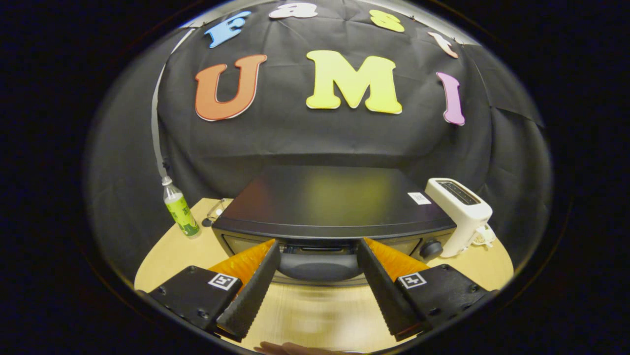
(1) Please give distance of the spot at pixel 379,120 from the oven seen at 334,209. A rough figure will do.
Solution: They're about 17 in apart.
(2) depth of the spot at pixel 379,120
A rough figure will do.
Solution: Somewhere near 19 in.
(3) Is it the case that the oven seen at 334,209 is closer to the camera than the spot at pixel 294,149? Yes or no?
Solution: yes
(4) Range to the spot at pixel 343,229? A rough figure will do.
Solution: 7 in or so.
